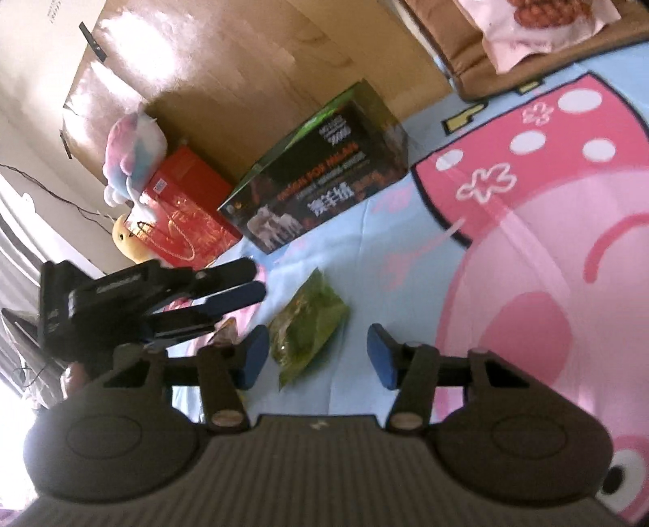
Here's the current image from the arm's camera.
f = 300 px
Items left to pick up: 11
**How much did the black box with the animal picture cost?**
Can't tell from the photo.

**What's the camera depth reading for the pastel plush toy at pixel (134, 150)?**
16.2 in.

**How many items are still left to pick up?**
11 items

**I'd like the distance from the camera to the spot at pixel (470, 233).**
6.1 in.

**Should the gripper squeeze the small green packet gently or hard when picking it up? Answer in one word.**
Gently

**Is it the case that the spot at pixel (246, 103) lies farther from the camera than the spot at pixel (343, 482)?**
Yes.

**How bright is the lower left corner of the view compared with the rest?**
It is much brighter, with the light there washed out to white.

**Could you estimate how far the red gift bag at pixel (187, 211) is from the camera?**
19.3 in.

